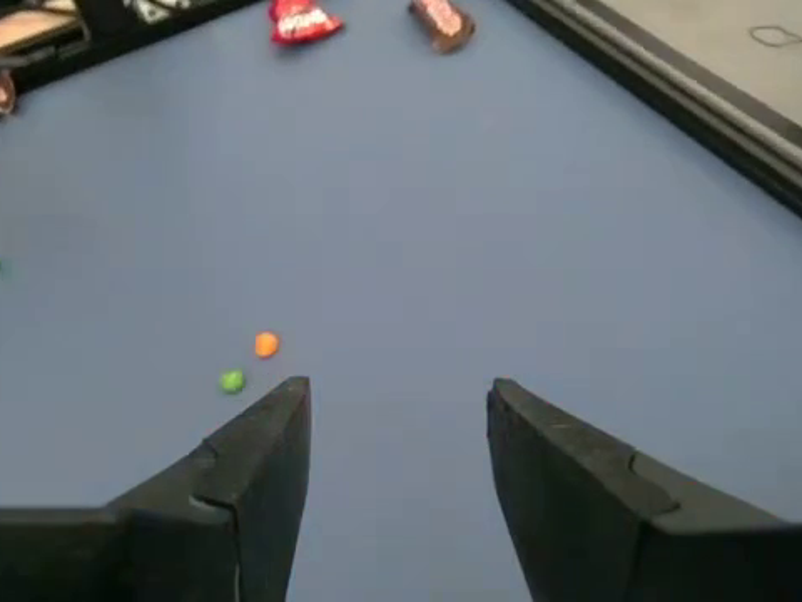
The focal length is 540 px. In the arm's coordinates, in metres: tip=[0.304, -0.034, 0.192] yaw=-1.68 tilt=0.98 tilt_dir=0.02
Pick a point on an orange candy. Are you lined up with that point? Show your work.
Orange candy: at (266, 340)
Where the gripper would land, going straight down: (450, 565)
Gap right in the image ≈ -0.104 m
Gap up in the image ≈ 0.135 m
Image right, in the arm's axes = (cos(yaw), sin(yaw)) = (cos(-1.68), sin(-1.68)) = (-0.109, -0.994)
Image up, in the arm's axes = (-sin(yaw), cos(yaw)) = (0.994, -0.109)
Move = gap right × image right + gap up × image up = -0.104 × (-0.109, -0.994) + 0.135 × (0.994, -0.109) = (0.146, 0.089) m
New position = tip + move = (0.304, -0.034) + (0.146, 0.089) = (0.450, 0.055) m
Distance to move = √(0.146² + 0.089²) = 0.171 m
Lined up (within 0.02 m)? 0.171 ≥ 0.02, so no
